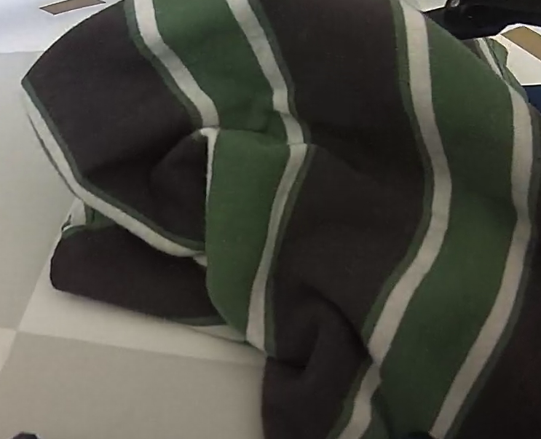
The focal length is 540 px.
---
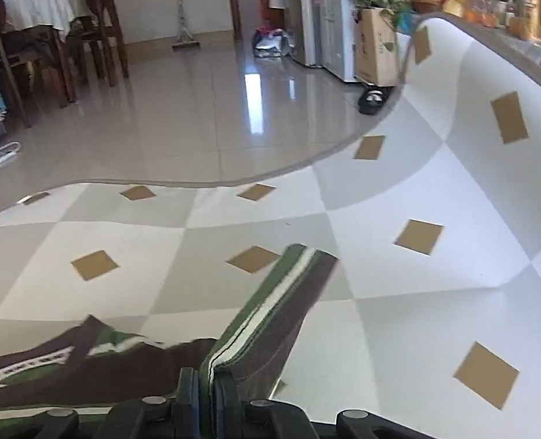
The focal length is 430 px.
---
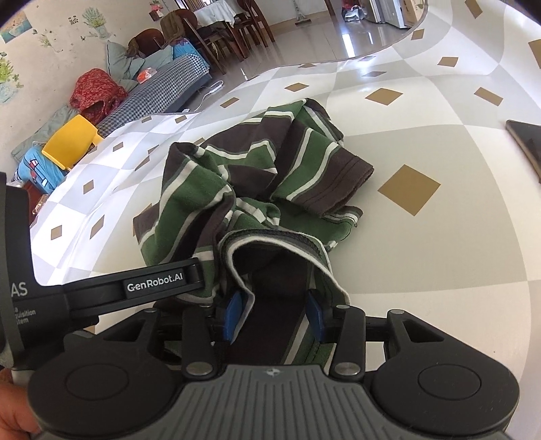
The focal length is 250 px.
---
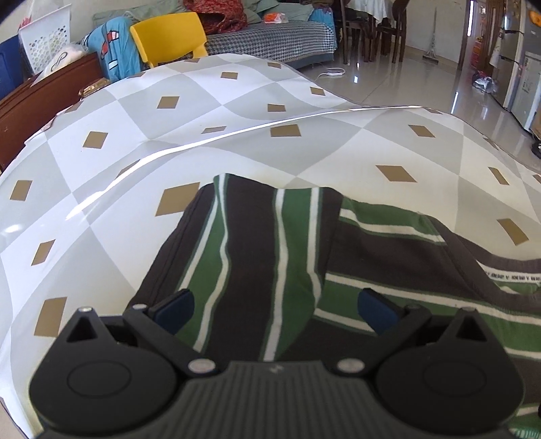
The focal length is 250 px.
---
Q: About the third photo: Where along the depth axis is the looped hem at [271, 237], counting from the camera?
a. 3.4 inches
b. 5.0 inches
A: b
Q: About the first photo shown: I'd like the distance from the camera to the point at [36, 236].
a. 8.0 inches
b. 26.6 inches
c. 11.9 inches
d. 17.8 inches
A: a
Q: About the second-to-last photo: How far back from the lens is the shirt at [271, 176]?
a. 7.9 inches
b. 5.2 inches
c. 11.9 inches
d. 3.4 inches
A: a
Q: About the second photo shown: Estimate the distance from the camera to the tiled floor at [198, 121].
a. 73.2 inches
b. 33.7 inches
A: a
